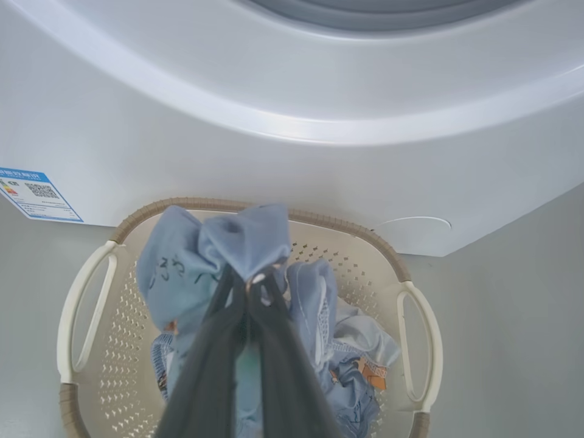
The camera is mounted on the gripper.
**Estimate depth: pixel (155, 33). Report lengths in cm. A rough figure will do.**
about 16 cm

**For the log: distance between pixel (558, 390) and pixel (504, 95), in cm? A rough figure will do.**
about 45 cm

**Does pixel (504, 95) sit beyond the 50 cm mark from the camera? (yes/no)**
no

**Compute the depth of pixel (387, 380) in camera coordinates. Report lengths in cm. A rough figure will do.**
about 28 cm

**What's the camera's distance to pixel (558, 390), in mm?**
about 441 mm

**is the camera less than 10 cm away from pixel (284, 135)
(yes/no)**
no

